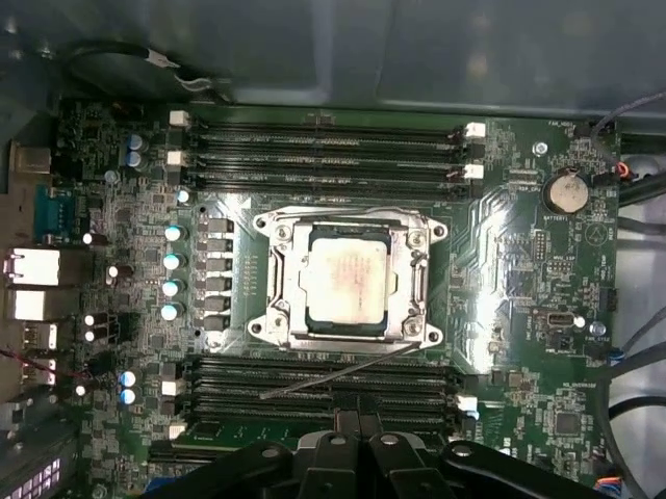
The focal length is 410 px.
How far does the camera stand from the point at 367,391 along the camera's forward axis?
0.218 meters

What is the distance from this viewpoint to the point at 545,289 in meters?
0.221

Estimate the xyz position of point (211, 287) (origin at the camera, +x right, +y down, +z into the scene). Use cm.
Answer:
(-6.4, 1.7, 21.7)

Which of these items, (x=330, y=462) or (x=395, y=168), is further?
(x=395, y=168)

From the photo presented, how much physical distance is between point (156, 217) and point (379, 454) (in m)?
0.175

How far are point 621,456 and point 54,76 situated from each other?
0.333 m

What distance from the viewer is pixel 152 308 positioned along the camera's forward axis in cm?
22.3

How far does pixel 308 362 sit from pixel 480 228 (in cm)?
11.7

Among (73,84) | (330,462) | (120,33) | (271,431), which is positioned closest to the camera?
(330,462)

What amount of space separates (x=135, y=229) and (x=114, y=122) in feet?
0.198

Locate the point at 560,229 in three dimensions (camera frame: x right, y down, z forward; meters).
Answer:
(0.123, -0.014, 0.221)

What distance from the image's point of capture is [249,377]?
0.220 meters

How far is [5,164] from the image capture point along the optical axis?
193 mm

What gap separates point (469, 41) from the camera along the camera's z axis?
0.498 ft

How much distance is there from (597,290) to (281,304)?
0.171 m

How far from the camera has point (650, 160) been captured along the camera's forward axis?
0.769 feet

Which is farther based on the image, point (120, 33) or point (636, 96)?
point (636, 96)

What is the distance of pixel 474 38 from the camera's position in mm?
150

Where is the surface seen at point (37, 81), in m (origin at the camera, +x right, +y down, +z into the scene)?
(-0.125, -0.074, 0.173)

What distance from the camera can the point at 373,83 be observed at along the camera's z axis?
19.4cm

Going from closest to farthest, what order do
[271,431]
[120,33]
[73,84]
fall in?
[120,33] → [73,84] → [271,431]

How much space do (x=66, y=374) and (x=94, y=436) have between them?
0.039 meters

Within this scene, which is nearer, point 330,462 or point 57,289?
point 330,462
